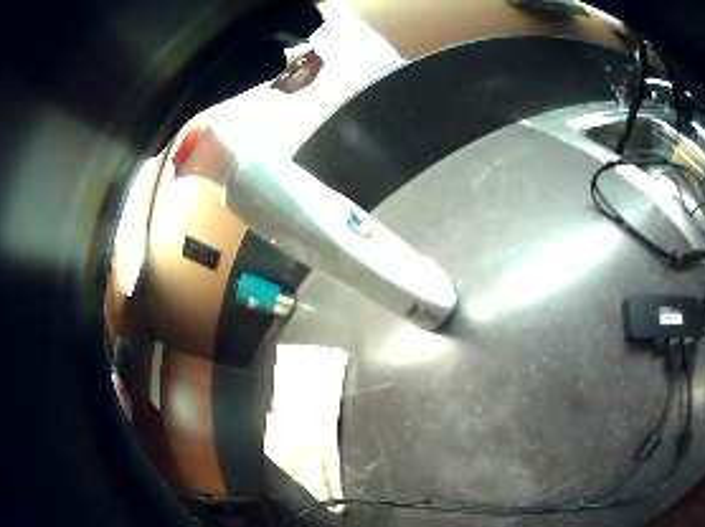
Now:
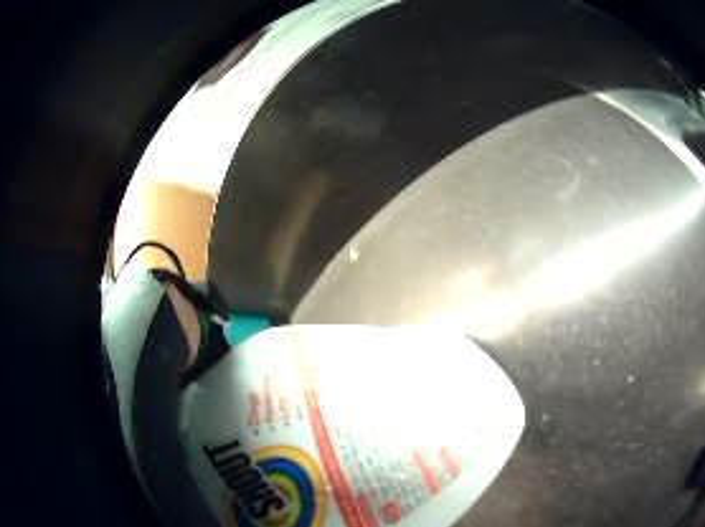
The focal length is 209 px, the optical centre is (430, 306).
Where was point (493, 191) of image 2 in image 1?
[441, 186]
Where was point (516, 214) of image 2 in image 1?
[451, 195]
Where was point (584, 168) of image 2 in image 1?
[496, 164]
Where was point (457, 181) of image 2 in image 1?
[423, 184]
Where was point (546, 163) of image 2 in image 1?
[474, 166]
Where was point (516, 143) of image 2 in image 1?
[459, 159]
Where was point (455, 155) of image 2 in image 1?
[424, 171]
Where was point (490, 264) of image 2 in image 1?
[435, 221]
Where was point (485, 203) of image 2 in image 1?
[436, 193]
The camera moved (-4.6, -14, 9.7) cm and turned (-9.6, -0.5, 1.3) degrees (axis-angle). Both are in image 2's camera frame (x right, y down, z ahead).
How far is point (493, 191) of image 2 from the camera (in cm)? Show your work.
In image 1: (441, 186)
Lens distortion: too large to triangulate
Depth by eye ≈ 18.2 cm
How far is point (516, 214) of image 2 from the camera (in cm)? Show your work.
In image 1: (451, 195)
Lens distortion: too large to triangulate
Depth by eye ≈ 16.7 cm
